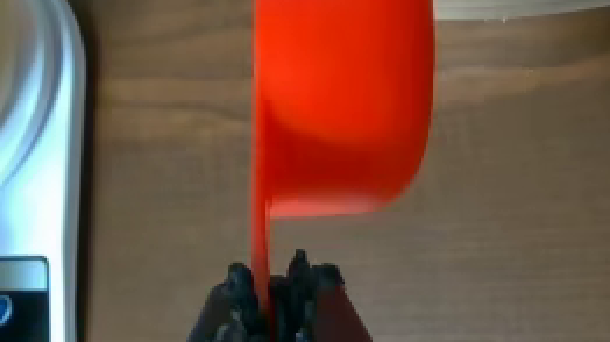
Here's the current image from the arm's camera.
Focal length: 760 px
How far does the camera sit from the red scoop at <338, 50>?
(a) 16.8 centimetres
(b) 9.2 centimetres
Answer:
(b) 9.2 centimetres
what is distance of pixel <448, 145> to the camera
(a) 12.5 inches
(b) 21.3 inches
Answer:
(a) 12.5 inches
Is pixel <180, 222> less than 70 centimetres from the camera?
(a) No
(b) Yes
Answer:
(b) Yes
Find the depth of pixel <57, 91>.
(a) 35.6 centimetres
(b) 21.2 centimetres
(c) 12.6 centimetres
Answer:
(a) 35.6 centimetres
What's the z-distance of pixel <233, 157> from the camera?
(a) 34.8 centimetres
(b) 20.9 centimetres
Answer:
(a) 34.8 centimetres
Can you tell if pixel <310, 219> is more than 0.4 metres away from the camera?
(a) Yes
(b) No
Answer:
(b) No
